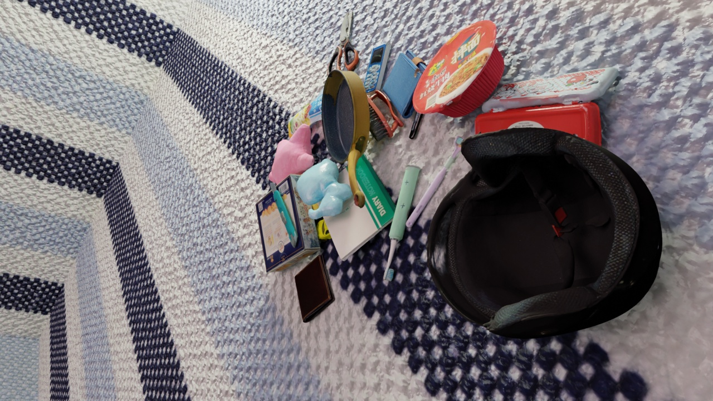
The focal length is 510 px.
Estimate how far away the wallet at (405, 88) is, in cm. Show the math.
Edge pixels: (410, 51), (395, 109)
True size ≈ 12.2 cm
Apparent size = √((410 - 395)² + (109 - 51)²) = 60 px
Distance = focal length × true size / apparent size = 510 × 12.2 / 60 = 103.7 cm
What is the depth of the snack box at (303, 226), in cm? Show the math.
Edge pixels: (276, 185), (294, 263)
True size ≈ 18.8 cm
Apparent size = √((294 - 276)² + (263 - 185)²) = 80 px
Distance = focal length × true size / apparent size = 510 × 18.8 / 80 = 119.8 cm
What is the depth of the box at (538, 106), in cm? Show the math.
Edge pixels: (475, 119), (601, 131)
True size ≈ 19.2 cm
Apparent size = √((601 - 475)² + (131 - 119)²) = 127 px
Distance = focal length × true size / apparent size = 510 × 19.2 / 127 = 77.1 cm
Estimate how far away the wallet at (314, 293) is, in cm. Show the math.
Edge pixels: (321, 254), (304, 322)
True size ≈ 15.1 cm
Apparent size = √((321 - 304)² + (322 - 254)²) = 70 px
Distance = focal length × true size / apparent size = 510 × 15.1 / 70 = 110.0 cm
